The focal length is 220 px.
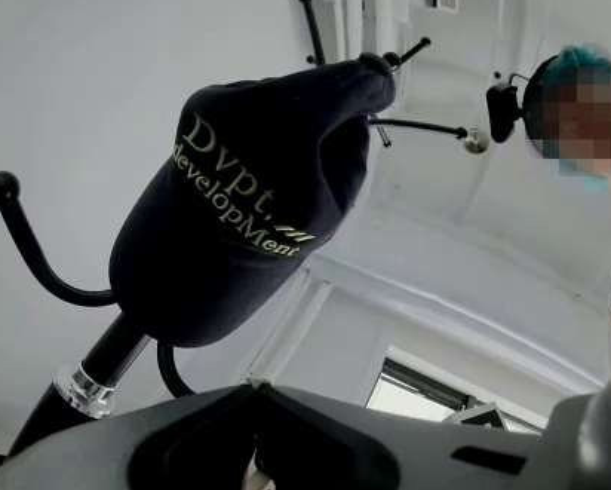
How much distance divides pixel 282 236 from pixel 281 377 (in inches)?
58.89

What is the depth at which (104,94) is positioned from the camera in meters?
0.44

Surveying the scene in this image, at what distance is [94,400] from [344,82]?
228mm

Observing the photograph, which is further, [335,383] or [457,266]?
[457,266]

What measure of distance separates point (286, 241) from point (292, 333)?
58.14 inches

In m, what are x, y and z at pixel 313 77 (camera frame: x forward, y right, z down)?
(0.073, 0.005, -0.060)

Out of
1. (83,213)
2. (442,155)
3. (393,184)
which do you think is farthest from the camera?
(393,184)

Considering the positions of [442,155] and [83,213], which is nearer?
[83,213]

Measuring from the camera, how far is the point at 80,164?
1.402 feet

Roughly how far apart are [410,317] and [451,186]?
4.504ft

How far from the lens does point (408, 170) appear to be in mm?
2204

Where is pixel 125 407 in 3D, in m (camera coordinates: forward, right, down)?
(0.759, -0.939, 0.876)

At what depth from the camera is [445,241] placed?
2.12 metres

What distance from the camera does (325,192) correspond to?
88 mm

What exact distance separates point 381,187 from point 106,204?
2271 mm

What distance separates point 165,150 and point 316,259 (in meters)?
1.23

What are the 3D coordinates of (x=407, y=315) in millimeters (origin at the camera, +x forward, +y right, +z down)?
(1515, 727, 472)

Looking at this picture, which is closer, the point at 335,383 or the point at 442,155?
the point at 335,383

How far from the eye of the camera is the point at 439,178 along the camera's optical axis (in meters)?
2.10

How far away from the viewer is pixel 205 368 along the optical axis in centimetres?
121.1

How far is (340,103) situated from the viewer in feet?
0.25

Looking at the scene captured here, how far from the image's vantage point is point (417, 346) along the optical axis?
1576 millimetres

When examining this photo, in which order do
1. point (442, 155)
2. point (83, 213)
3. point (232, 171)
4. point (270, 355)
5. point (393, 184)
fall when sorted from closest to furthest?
point (232, 171), point (83, 213), point (270, 355), point (442, 155), point (393, 184)
